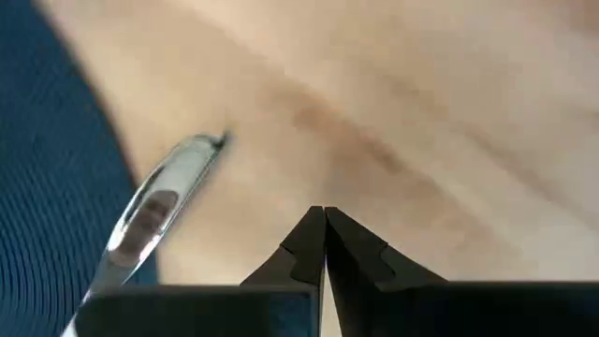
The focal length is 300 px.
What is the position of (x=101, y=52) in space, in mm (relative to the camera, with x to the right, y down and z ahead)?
(-78, -46, 119)

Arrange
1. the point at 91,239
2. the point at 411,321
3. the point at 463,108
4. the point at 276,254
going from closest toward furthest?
the point at 411,321 < the point at 276,254 < the point at 463,108 < the point at 91,239

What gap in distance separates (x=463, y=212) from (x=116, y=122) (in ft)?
0.459

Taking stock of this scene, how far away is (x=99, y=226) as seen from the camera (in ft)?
0.478

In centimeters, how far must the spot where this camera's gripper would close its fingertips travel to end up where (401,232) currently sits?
2.8

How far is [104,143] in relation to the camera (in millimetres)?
133

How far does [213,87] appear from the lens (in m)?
0.113

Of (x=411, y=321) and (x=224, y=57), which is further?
(x=224, y=57)

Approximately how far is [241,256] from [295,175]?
0.046 metres

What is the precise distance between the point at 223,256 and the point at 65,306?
0.109 meters

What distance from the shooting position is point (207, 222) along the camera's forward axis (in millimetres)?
131

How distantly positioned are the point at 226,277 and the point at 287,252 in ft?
0.266

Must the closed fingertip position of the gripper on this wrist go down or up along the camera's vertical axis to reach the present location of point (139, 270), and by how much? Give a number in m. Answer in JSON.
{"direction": "down", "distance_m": 0.030}

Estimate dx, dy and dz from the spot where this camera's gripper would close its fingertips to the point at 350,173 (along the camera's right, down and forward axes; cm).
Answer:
(0.8, -1.7, 0.1)

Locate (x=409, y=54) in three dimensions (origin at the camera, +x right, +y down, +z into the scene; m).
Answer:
(0.035, -0.036, 0.094)

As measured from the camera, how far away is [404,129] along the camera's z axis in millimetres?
102

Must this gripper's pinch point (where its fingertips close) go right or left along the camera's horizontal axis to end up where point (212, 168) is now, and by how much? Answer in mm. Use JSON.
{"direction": "left", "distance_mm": 45}

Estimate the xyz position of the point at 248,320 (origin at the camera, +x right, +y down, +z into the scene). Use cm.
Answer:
(-0.6, 1.8, 3.5)

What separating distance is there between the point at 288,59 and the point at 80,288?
6.42 inches

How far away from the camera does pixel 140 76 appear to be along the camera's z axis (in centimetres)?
11.7

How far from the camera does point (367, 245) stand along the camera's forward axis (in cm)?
7.4

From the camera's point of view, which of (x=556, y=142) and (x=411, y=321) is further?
(x=556, y=142)

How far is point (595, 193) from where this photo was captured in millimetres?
94

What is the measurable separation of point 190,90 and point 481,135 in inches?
4.06

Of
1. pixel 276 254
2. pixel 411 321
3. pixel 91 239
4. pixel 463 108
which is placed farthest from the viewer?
pixel 91 239

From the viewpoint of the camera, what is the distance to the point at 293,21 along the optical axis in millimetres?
101
